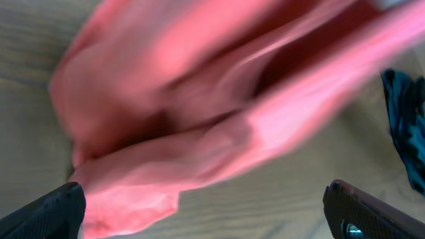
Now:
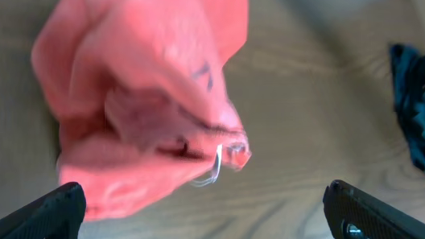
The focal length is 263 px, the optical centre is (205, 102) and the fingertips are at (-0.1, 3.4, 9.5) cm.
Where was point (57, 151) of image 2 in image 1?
[69, 172]
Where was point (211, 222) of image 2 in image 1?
out of view
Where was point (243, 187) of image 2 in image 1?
[244, 208]
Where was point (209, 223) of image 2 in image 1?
out of view
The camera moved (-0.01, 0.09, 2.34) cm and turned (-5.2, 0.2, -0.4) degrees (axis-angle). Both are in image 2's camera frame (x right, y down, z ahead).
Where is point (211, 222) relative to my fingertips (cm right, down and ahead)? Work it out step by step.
Same point in image 1: out of view, so can't triangulate
Depth ≈ 28.1 cm
Right of the camera = (x - centre x) × depth / focal length = (211 - 205) × 28.1 / 263 = 0.6 cm
Down from the camera = (y - centre y) × depth / focal length = (222 - 102) × 28.1 / 263 = 12.8 cm
Offset = (right, down, depth) - fingertips = (0.6, 12.8, 28.1) - (-0.1, 3.4, 9.5) = (0.7, 9.4, 18.6) cm
Between the fingers? no
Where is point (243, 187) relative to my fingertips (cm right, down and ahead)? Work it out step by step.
Same point in image 1: (244, 208)
Lens distortion: small
Corrected for the turn = (244, 208) rotated by (5.2, -0.2, 0.4) degrees = (241, 181)
Shift in y = 181 - 187 = -6 px, too small to triangulate
Depth ≈ 31.3 cm
Right of the camera = (x - centre x) × depth / focal length = (243 - 205) × 31.3 / 263 = 4.5 cm
Down from the camera = (y - centre y) × depth / focal length = (187 - 102) × 31.3 / 263 = 10.1 cm
Offset = (right, down, depth) - fingertips = (4.5, 10.1, 31.3) - (-0.1, 3.4, 9.5) = (4.6, 6.7, 21.8) cm
Between the fingers? no
